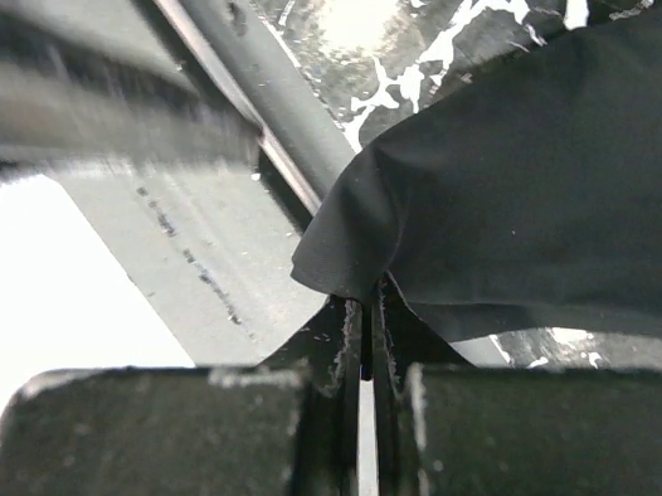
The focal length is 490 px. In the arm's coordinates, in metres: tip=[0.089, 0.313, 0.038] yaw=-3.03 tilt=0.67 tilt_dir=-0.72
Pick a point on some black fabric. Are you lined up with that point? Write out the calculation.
Black fabric: at (585, 189)
Where the gripper would land, going straight down: (402, 242)
Error right in the image ≈ 0.055 m
Error up in the image ≈ 0.029 m
Image right, in the arm's axes = (cos(yaw), sin(yaw)) = (cos(-3.03), sin(-3.03)) = (-0.994, -0.111)
Image up, in the arm's axes = (-sin(yaw), cos(yaw)) = (0.111, -0.994)
Move = error right × image right + error up × image up = 0.055 × (-0.994, -0.111) + 0.029 × (0.111, -0.994) = (-0.051, -0.035) m
Target = tip + move = (0.089, 0.313) + (-0.051, -0.035) = (0.038, 0.278) m
Distance to move = √((-0.051)² + (-0.035)²) = 0.062 m
Lined up (within 0.02 m)? 0.062 ≥ 0.02, so no
